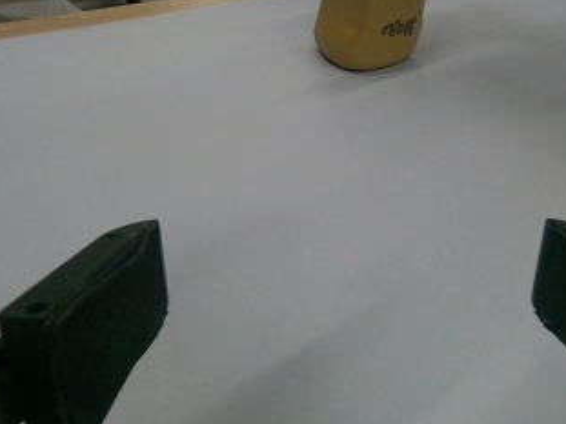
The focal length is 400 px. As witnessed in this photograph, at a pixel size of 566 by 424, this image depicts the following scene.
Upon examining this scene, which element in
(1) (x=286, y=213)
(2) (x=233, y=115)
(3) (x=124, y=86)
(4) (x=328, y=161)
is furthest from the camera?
(3) (x=124, y=86)

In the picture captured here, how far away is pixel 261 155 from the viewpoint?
0.758 feet

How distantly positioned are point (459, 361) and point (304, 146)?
0.143 meters

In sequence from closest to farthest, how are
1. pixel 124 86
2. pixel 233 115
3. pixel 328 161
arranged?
pixel 328 161
pixel 233 115
pixel 124 86

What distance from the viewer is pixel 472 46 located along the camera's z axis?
34.6cm

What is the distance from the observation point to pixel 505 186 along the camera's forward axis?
21.6 cm

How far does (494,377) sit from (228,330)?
102 mm

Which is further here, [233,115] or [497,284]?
[233,115]

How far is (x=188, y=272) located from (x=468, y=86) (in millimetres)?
252

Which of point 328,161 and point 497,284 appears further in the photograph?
point 328,161

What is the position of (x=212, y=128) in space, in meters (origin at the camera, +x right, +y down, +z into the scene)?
(-0.044, -0.052, 0.249)

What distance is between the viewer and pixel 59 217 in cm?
19.5

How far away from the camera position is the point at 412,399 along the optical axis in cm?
13.7

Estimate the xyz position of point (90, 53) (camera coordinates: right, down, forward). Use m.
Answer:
(-0.149, -0.123, 0.314)

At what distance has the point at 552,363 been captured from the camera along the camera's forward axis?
14.5cm

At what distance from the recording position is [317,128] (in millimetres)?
251

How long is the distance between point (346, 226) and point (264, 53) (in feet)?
0.637

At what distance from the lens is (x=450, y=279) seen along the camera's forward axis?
17.2 cm

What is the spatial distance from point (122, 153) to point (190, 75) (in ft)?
0.317

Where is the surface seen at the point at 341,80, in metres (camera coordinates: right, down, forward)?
(0.044, -0.099, 0.295)

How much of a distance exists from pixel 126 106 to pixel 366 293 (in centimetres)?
19.8

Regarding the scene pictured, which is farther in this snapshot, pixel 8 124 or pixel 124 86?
pixel 124 86

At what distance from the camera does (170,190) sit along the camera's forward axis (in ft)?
0.687
